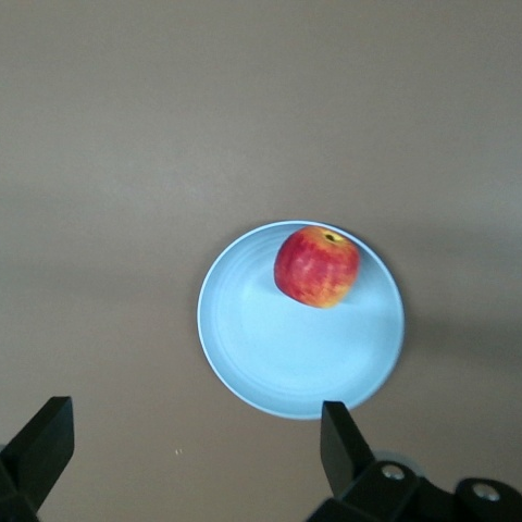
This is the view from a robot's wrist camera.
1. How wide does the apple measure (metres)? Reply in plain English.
0.069 metres
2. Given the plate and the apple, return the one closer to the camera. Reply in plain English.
The apple is closest.
